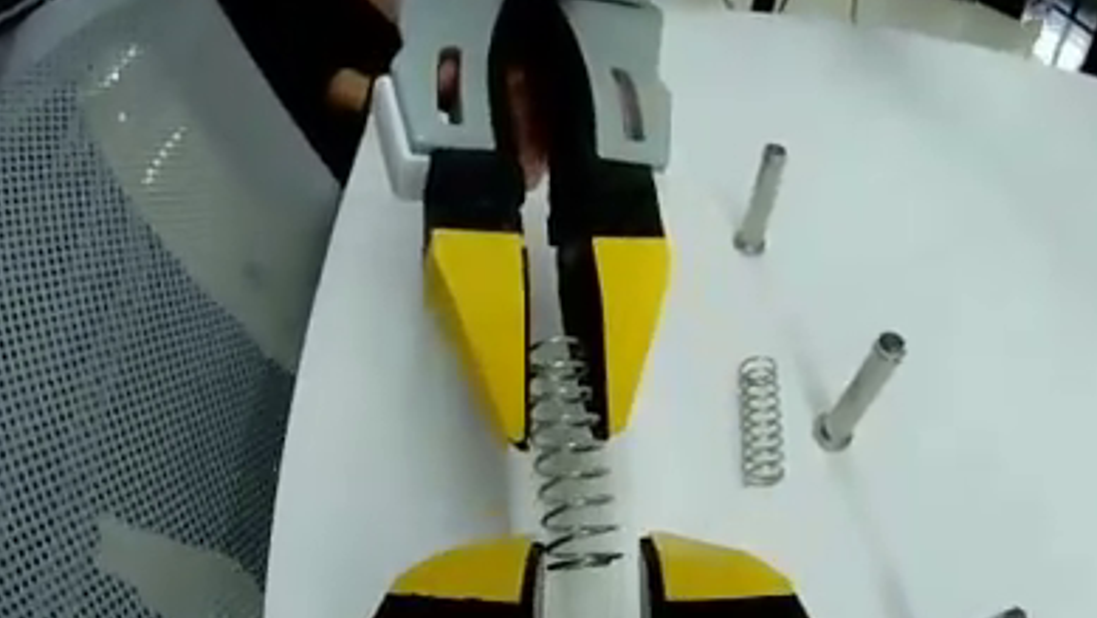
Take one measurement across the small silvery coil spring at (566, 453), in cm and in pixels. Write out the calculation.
Physical span ~ 1.5 cm
Opposite edges: (535, 457), (602, 449)
Apparent span = sqrt((602 - 535)**2 + (457 - 449)**2) = 67 px
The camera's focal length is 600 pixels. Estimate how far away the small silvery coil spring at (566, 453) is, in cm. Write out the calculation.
Depth = focal length * physical span / apparent span = 600 * 1.5 / 67 = 13.4 cm
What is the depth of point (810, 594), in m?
0.173
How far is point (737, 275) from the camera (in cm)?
28.2
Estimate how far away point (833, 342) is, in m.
0.253
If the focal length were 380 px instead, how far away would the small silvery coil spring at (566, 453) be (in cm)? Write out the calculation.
Depth = focal length * physical span / apparent span = 380 * 1.5 / 67 = 8.5 cm
